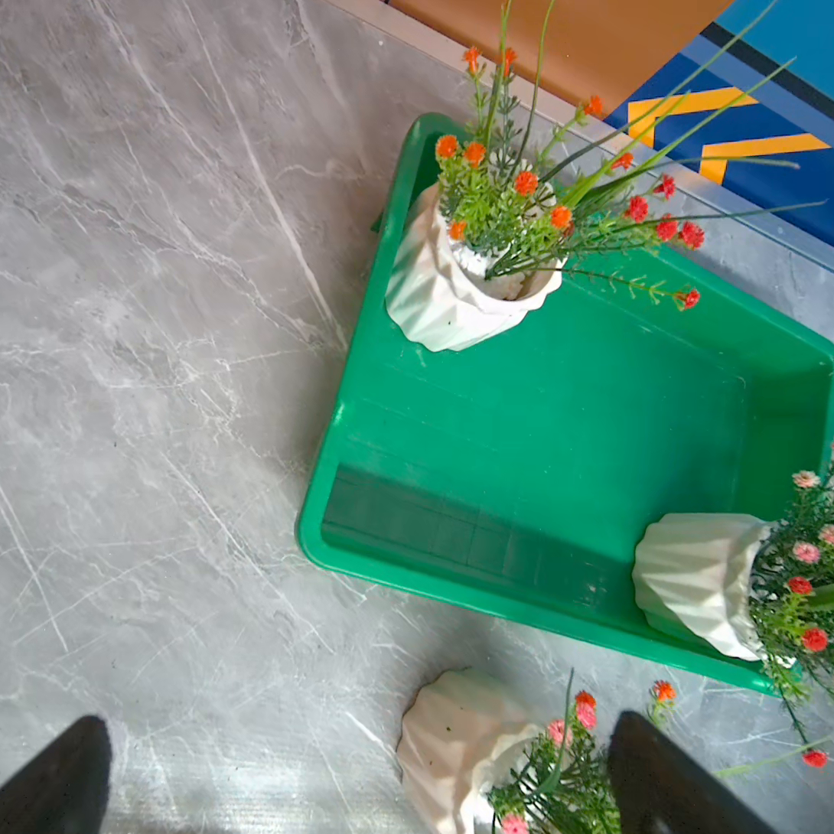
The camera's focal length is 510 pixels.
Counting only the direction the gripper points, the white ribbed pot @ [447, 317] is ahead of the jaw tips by 9.2 inches.
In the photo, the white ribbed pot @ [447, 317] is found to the right of the gripper.
